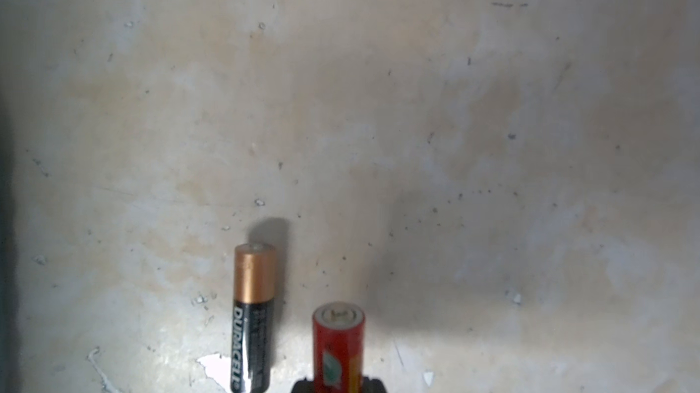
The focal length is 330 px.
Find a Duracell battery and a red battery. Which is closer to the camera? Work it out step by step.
Duracell battery: pixel (256, 256), depth ≈ 10.7 cm
Red battery: pixel (338, 318), depth ≈ 8.0 cm
Compare the depths: 8.0 < 10.7
Answer: red battery
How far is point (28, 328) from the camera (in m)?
0.12
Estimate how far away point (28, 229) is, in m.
0.12
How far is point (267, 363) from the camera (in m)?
0.12
